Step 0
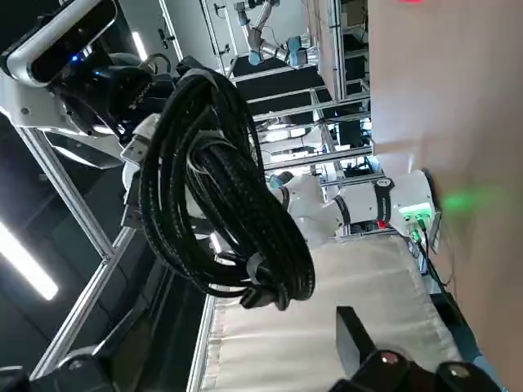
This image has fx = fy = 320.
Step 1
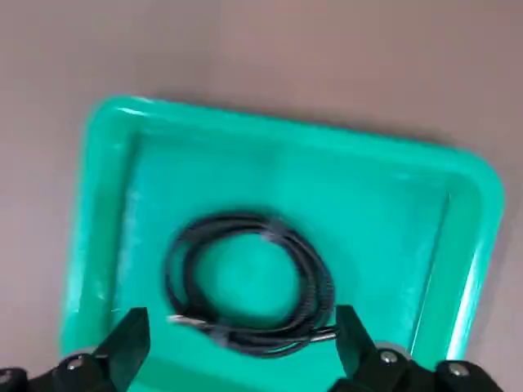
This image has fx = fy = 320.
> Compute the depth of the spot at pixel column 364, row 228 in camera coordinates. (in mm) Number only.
274
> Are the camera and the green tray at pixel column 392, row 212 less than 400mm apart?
Yes
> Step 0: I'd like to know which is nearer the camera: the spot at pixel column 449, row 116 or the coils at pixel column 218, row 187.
coils at pixel column 218, row 187
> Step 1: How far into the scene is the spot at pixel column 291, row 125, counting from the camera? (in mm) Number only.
253
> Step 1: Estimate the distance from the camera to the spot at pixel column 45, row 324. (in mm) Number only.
334
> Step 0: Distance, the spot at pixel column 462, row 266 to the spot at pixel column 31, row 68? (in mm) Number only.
852
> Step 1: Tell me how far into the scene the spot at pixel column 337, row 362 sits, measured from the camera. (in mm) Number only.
285
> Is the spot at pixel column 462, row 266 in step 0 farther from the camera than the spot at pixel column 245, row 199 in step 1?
Yes
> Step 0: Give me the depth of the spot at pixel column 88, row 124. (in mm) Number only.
298
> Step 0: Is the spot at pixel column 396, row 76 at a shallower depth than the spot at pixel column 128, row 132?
No
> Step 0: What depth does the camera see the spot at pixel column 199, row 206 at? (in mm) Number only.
193
